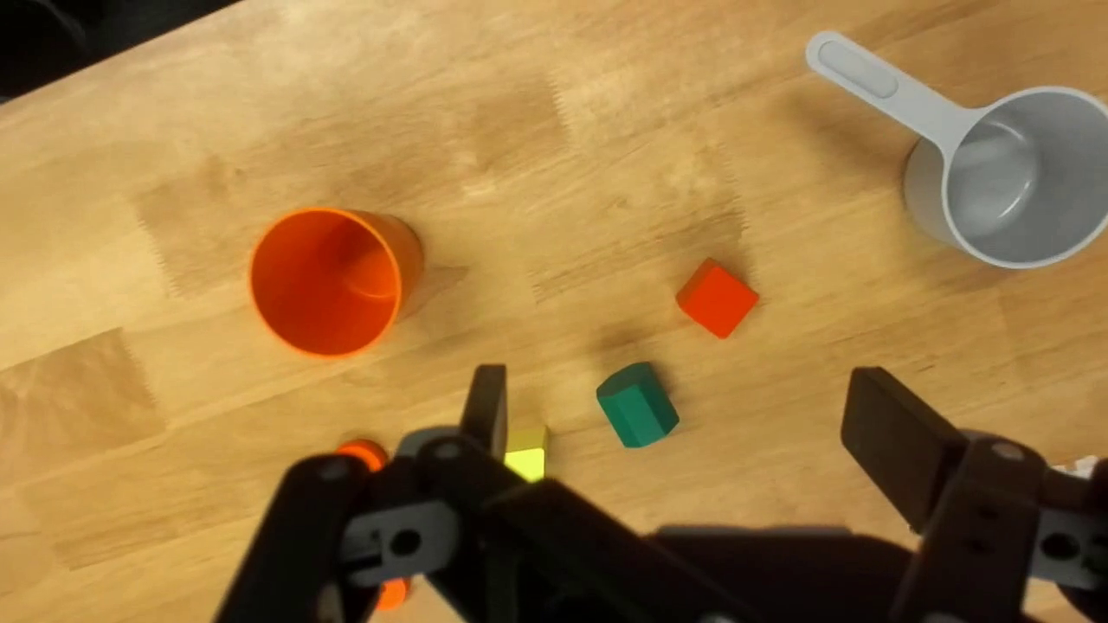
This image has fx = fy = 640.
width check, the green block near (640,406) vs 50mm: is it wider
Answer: Nope.
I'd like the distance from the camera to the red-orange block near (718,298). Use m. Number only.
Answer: 0.359
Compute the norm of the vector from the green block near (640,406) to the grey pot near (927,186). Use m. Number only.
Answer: 0.191
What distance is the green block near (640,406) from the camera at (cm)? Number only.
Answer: 36.8
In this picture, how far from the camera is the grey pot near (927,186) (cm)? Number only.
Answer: 32.9
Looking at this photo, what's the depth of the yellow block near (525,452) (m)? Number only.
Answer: 0.382
